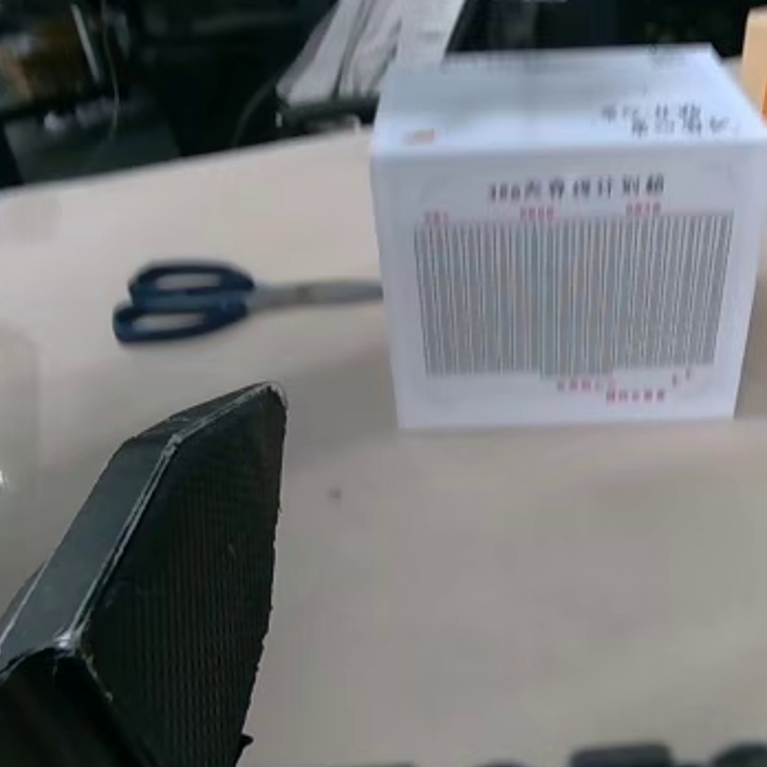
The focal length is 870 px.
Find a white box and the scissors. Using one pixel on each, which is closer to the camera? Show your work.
White box: pixel (569, 199), depth ≈ 35.5 cm
Scissors: pixel (184, 300), depth ≈ 49.4 cm
Depths: 35.5 < 49.4
Closer: white box
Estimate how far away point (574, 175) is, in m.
0.35
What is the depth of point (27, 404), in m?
0.42
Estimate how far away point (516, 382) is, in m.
0.40
